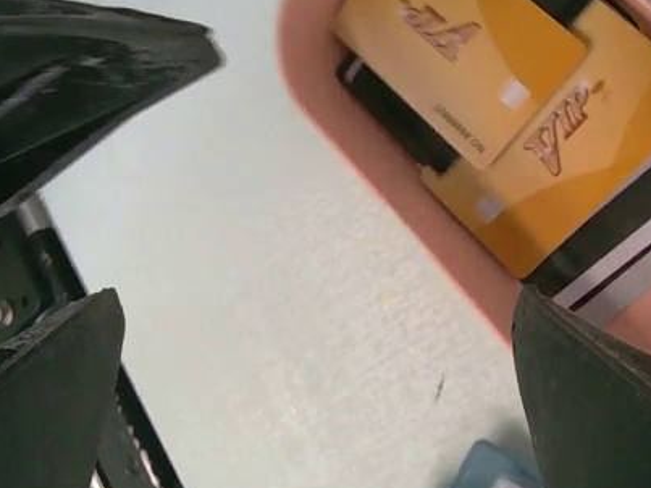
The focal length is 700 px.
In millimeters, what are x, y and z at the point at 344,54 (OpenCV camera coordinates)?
(8, -76, 276)

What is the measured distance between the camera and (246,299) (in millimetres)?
334

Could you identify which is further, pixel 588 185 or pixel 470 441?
pixel 470 441

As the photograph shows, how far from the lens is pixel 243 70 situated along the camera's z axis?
316 mm

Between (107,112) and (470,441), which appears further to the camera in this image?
(470,441)

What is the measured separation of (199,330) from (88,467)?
0.750ft

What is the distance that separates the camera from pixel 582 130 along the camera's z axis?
22.8 cm

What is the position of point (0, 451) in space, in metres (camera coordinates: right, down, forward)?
(-0.043, 0.027, 0.091)

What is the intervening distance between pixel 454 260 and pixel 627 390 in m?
0.144

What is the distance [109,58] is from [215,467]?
0.253 metres

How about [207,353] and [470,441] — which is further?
[207,353]

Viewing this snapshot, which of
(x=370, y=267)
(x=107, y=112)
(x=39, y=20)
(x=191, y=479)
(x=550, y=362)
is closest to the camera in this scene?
(x=550, y=362)

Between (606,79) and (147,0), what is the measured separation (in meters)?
0.226

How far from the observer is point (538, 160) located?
0.237 metres

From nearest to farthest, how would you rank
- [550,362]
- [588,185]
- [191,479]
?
[550,362] → [588,185] → [191,479]

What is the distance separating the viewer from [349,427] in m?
0.312

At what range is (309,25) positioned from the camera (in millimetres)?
261

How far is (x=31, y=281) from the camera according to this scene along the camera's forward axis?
408mm

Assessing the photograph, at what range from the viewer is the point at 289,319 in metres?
0.322

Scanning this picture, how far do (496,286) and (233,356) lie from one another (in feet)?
0.501

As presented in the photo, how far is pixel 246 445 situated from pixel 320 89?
18.2 centimetres

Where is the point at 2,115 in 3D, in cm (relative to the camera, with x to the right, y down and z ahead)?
(-7.9, -3.1, 16.9)

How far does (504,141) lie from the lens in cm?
23.9
